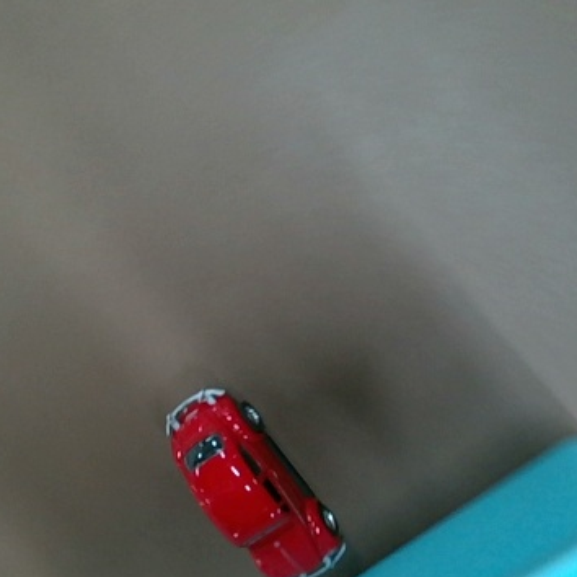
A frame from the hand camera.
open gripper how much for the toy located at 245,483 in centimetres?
It's about 5.1 cm across.

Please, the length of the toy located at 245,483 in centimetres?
It's about 11.2 cm long.

